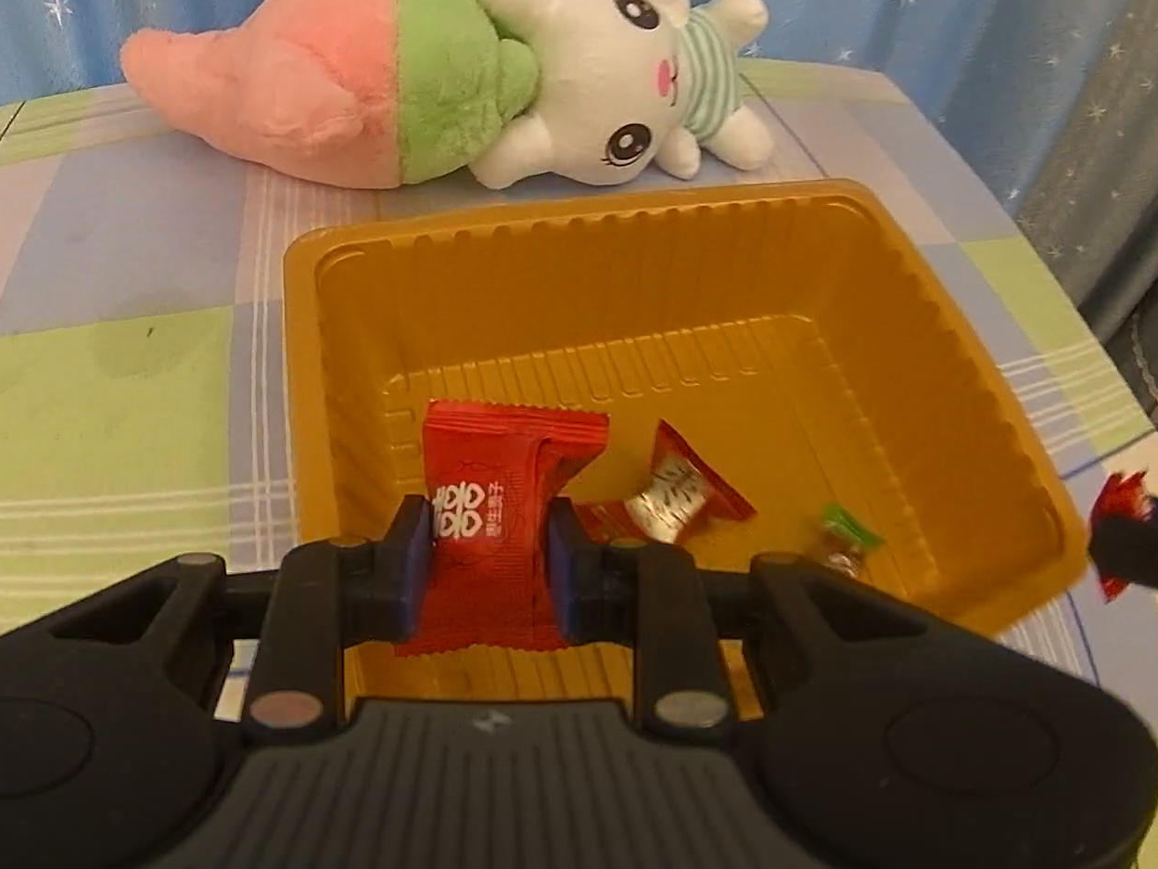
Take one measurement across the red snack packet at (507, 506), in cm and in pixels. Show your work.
Real size ≈ 5.4 cm
Edge pixels: (494, 646), (518, 405)
Size in pixels = √((518 - 494)² + (646 - 405)²) = 242 px
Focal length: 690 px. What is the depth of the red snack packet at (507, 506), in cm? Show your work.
Depth = focal length · real size / size in pixels = 690 · 5.4 / 242 = 15.4 cm
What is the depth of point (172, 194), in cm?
37.7
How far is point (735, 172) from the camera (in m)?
0.413
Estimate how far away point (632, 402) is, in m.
0.298
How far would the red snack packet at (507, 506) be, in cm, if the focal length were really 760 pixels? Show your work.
Depth = focal length · real size / size in pixels = 760 · 5.4 / 242 = 17.0 cm
